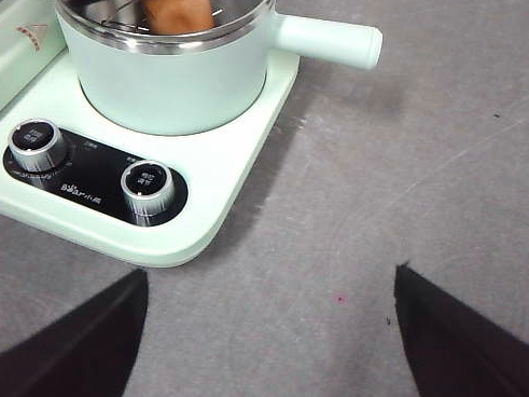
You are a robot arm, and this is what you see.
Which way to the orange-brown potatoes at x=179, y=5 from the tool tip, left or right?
left

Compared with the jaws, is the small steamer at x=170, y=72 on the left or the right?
left

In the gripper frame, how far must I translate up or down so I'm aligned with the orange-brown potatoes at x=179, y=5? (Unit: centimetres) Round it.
up: 5 cm

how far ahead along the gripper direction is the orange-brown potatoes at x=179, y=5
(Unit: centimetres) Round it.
25 cm

